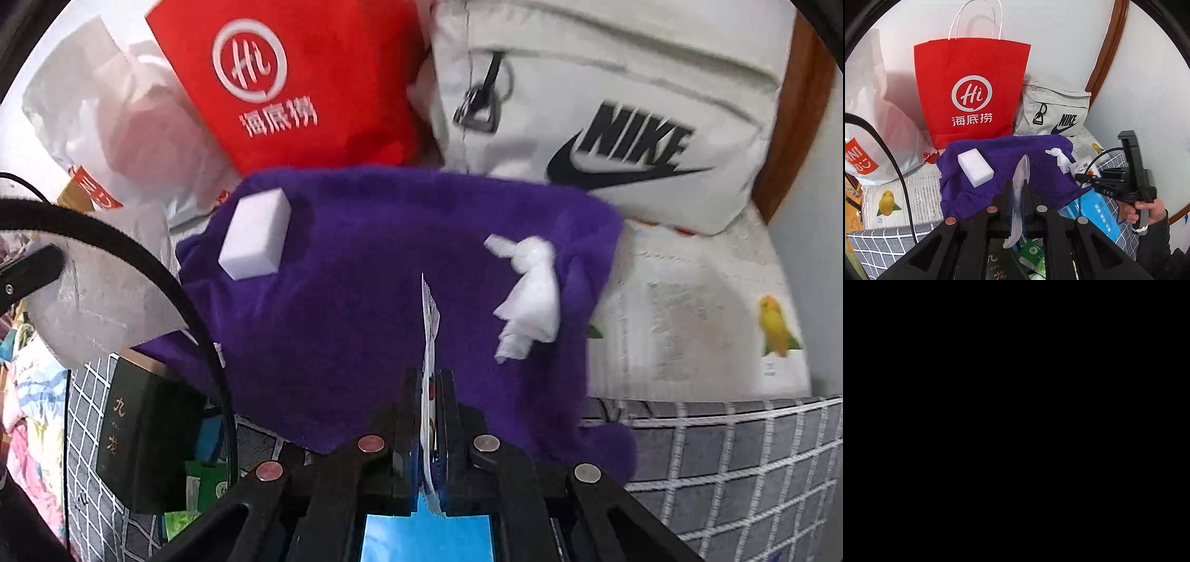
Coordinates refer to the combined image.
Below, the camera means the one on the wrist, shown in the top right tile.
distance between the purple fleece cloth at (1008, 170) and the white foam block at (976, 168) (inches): 3.5
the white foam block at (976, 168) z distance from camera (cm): 27.1
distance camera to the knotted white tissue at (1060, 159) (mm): 367
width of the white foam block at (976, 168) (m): 0.055
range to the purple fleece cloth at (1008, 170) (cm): 32.7
